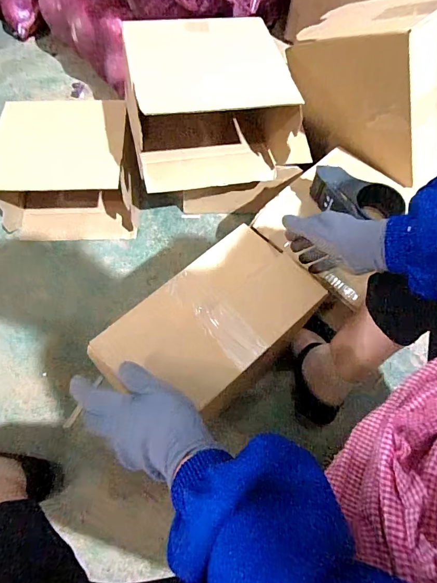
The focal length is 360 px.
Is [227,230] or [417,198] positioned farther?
[227,230]

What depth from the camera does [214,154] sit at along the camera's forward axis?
2.324 feet

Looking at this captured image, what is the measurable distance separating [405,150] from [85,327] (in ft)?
2.223

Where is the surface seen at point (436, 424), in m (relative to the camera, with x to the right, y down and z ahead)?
(0.183, 0.112, 0.315)

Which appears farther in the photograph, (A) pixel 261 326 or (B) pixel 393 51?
(B) pixel 393 51

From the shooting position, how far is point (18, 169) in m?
0.655

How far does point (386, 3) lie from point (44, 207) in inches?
30.04

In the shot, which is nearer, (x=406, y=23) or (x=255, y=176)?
(x=406, y=23)

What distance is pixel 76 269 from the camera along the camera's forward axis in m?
0.756

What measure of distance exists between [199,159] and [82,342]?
0.419 metres

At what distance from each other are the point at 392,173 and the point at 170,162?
423 mm

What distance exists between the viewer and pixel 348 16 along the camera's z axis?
0.645 meters

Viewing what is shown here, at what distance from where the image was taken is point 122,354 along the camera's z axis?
15.82 inches

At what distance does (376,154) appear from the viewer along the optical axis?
2.330ft

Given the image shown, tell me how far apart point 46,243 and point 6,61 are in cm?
77.7

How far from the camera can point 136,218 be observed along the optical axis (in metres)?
0.802

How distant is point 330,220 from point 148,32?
512 mm

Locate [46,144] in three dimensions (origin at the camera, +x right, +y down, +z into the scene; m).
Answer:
(-0.338, -0.288, 0.690)

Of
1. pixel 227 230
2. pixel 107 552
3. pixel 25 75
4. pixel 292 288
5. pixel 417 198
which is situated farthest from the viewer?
pixel 25 75

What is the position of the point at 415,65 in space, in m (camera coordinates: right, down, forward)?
(0.302, -0.347, 0.564)

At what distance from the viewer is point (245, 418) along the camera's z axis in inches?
24.54

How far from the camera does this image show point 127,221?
0.799 meters

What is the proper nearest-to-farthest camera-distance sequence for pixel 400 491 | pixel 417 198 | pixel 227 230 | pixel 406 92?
pixel 400 491 → pixel 417 198 → pixel 406 92 → pixel 227 230
